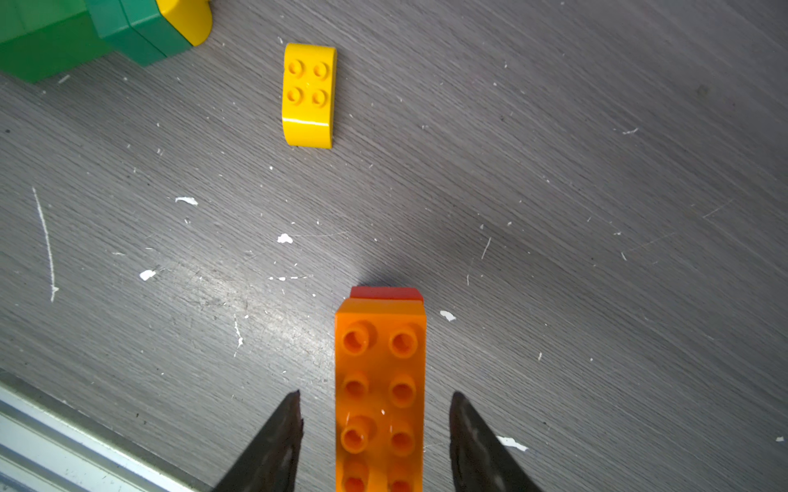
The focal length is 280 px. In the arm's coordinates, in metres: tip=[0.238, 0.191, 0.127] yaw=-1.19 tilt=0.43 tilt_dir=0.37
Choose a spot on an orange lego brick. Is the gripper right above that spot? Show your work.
Orange lego brick: pixel (379, 326)
Going straight down, the gripper lands at: (382, 402)
Gap right in the picture ≈ -0.002 m
Gap up in the picture ≈ 0.025 m
Picture right, in the arm's axes = (cos(yaw), sin(yaw)) = (cos(-1.19), sin(-1.19)) = (0.372, -0.928)
Picture up, in the arm's axes = (-sin(yaw), cos(yaw)) = (0.928, 0.372)
Move = gap right × picture right + gap up × picture up = -0.002 × (0.372, -0.928) + 0.025 × (0.928, 0.372) = (0.022, 0.011) m
Target = tip + move = (0.238, 0.191) + (0.022, 0.011) = (0.260, 0.202) m
Length of the move = √(0.022² + 0.011²) = 0.025 m
Lined up (within 0.02 m)? 0.025 ≥ 0.02, so no
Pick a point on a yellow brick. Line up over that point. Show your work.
Yellow brick: pixel (310, 62)
Going straight down, the gripper lands at: (382, 402)
Gap right in the picture ≈ -0.047 m
Gap up in the picture ≈ 0.158 m
Picture right, in the arm's axes = (cos(yaw), sin(yaw)) = (cos(-1.19), sin(-1.19)) = (0.372, -0.928)
Picture up, in the arm's axes = (-sin(yaw), cos(yaw)) = (0.928, 0.372)
Move = gap right × picture right + gap up × picture up = -0.047 × (0.372, -0.928) + 0.158 × (0.928, 0.372) = (0.129, 0.102) m
Target = tip + move = (0.238, 0.191) + (0.129, 0.102) = (0.367, 0.293) m
Length of the move = √(0.129² + 0.102²) = 0.164 m
Lined up already (within 0.02 m)? 0.164 ≥ 0.02, so no
